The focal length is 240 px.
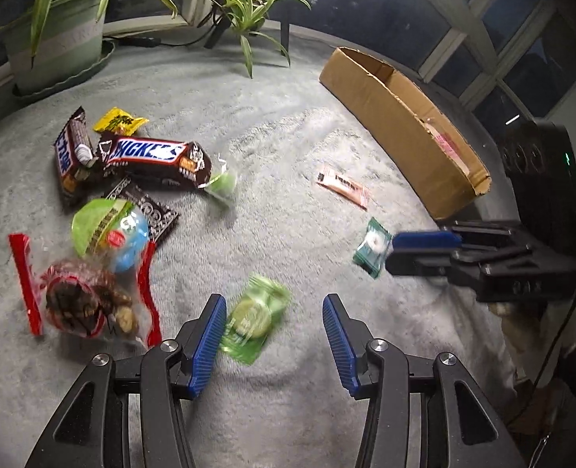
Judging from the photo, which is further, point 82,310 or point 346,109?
point 346,109

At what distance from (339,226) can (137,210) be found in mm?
132

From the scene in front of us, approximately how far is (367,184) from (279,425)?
0.198m

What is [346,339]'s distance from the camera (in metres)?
0.082

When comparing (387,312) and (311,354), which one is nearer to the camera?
(311,354)

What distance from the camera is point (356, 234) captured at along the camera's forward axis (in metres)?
0.176

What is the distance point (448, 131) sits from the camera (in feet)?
0.963

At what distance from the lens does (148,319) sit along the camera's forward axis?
0.101 meters

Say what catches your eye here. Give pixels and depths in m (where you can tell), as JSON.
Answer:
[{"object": "large potted plant", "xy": [57, 42]}, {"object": "smaller plant", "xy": [249, 11]}, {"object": "light green candy packet", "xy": [254, 317], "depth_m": 0.116}, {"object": "clear red-edged bag", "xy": [83, 302]}, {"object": "green-blue snack", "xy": [111, 227], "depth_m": 0.095}, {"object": "yellow packet", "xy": [119, 121], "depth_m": 0.136}]

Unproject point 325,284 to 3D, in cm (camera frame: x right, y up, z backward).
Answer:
(2.4, -3.1, -14.7)

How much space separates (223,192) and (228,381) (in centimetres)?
10.5

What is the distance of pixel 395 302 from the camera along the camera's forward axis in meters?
0.162

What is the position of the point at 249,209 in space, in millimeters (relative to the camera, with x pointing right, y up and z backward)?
(-24, 16, -152)

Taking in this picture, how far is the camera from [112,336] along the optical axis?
7.9cm

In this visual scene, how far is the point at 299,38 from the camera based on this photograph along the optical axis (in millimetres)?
391

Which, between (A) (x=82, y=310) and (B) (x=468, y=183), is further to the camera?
(B) (x=468, y=183)

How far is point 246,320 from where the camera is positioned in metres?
0.115

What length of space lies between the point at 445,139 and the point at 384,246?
25.8cm
